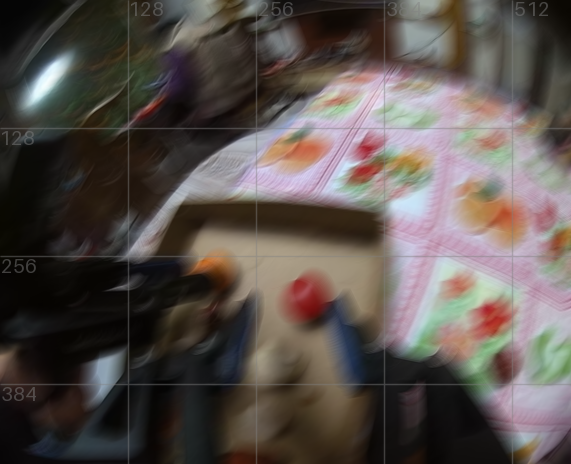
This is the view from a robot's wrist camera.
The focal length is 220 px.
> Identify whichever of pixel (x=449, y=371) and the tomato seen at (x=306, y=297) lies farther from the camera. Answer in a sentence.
The tomato seen at (x=306, y=297) is farther.
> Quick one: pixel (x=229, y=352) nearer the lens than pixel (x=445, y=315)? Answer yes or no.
yes
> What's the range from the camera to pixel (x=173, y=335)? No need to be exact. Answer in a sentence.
That's 0.18 m.
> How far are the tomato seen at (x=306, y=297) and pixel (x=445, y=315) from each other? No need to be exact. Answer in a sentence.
They're about 0.11 m apart.
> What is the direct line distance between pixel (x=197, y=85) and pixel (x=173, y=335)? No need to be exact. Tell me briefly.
Best guess: 1.19 m.
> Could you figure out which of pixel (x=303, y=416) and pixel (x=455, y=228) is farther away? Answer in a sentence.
That would be pixel (x=455, y=228).
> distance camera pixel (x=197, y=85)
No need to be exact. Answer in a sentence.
It's about 0.84 m away.
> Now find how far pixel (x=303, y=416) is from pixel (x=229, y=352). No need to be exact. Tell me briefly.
roughly 0.11 m
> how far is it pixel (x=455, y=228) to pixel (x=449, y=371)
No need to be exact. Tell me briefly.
Somewhere around 0.15 m.
